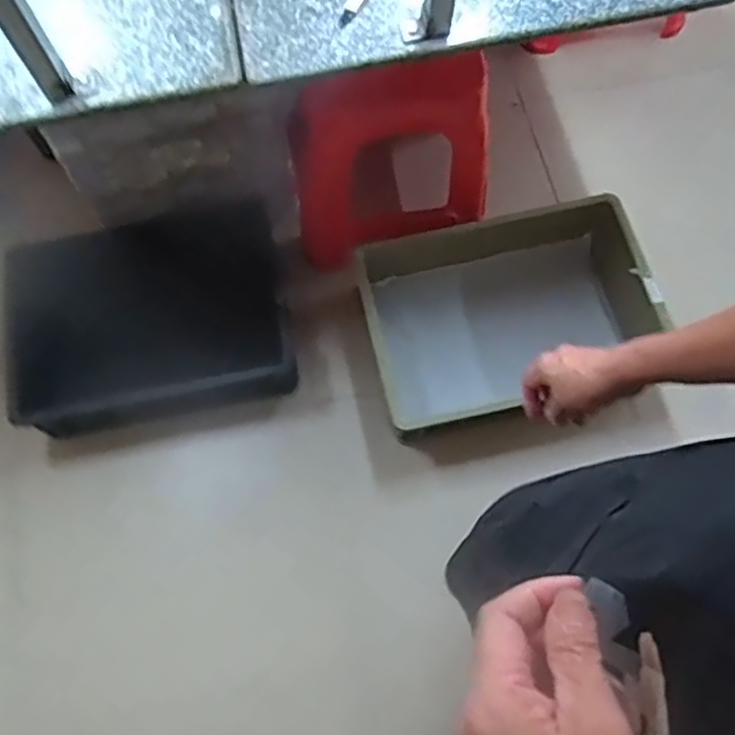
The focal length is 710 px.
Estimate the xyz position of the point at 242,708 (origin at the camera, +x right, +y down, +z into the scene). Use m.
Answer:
(-0.226, 0.603, 1.315)

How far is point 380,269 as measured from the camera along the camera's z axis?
136.7 cm

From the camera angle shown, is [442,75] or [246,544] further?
[246,544]

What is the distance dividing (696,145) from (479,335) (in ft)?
2.43

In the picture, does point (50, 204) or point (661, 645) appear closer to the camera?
point (661, 645)

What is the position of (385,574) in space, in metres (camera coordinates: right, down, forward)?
(0.031, 0.388, 1.390)

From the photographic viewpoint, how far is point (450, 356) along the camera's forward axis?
1.42 metres

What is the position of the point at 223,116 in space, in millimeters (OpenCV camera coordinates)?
(-252, -439, 1181)

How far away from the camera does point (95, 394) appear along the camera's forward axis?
1.26 meters

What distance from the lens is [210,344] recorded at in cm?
135.3

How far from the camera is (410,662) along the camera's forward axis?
4.517 feet

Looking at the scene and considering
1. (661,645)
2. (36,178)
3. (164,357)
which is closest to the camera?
(661,645)

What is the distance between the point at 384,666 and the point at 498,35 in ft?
3.61

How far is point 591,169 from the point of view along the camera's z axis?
161.9 centimetres

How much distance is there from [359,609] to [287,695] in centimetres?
19.6

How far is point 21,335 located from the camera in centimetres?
120.9

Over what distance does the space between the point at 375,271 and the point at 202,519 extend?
57.8cm

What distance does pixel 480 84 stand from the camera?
45.18 inches

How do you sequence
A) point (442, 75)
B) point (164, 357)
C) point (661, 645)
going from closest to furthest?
point (661, 645), point (442, 75), point (164, 357)

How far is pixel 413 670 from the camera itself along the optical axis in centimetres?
137.3

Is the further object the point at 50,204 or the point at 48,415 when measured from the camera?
the point at 50,204

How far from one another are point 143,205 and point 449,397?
0.69 meters

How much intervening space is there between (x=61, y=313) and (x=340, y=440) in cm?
57.6
